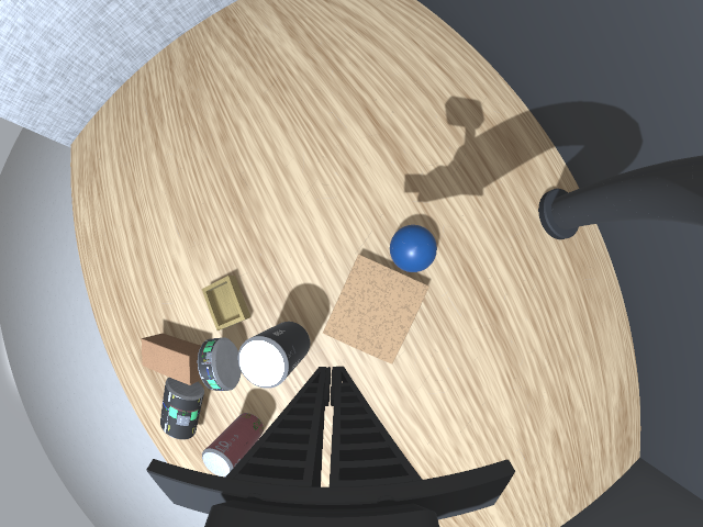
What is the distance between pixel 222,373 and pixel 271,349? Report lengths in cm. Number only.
13.3

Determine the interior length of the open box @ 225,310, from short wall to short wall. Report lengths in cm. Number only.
6.1

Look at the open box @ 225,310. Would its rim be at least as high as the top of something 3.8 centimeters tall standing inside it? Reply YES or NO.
NO

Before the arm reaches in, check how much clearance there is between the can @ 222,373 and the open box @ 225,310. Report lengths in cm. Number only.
1.3

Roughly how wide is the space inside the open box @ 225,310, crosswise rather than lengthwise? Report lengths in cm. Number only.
4.6

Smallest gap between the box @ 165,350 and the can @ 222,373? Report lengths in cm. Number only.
2.7

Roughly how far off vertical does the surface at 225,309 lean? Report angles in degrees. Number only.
89

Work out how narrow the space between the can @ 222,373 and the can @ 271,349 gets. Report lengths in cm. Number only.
6.2

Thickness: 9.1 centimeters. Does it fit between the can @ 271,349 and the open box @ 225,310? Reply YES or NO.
NO

